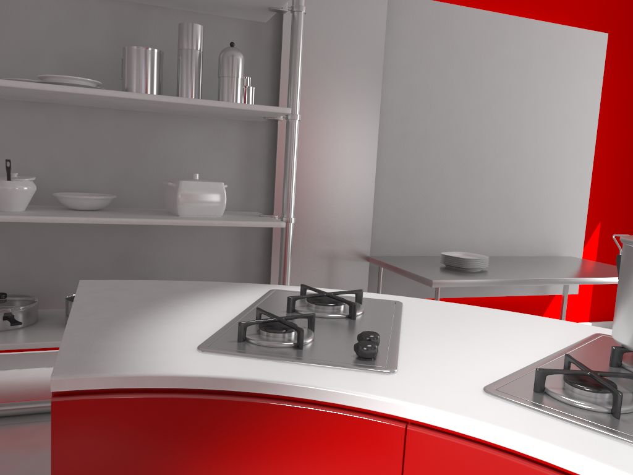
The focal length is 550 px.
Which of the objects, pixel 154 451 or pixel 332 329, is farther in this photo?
pixel 332 329

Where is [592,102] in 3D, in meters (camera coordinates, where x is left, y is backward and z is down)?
(-1.88, -3.74, -0.92)

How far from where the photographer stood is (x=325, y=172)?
3.07 metres

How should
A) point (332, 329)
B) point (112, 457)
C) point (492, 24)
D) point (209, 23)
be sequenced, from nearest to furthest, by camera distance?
1. point (112, 457)
2. point (332, 329)
3. point (209, 23)
4. point (492, 24)

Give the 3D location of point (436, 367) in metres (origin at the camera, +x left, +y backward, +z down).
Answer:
(-0.18, -0.81, 0.19)

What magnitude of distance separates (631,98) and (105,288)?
14.3 feet

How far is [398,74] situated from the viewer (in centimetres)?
322

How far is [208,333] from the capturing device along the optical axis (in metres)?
0.91

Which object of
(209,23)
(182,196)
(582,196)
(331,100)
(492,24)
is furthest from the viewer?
(582,196)

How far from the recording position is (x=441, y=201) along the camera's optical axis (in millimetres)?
3434

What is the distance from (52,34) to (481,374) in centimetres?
260

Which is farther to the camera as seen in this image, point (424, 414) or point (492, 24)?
point (492, 24)

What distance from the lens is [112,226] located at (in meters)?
2.79

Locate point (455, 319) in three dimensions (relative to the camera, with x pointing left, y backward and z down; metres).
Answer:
(-0.28, -1.10, 0.16)

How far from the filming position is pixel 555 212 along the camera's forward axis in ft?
12.3

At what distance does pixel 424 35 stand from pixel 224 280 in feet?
6.06

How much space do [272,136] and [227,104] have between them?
2.26 ft

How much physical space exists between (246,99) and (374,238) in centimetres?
118

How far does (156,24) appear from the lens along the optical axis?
274 centimetres

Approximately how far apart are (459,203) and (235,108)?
172 centimetres

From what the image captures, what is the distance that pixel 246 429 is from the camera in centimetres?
74

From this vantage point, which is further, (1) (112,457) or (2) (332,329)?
(2) (332,329)

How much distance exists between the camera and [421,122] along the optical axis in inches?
130
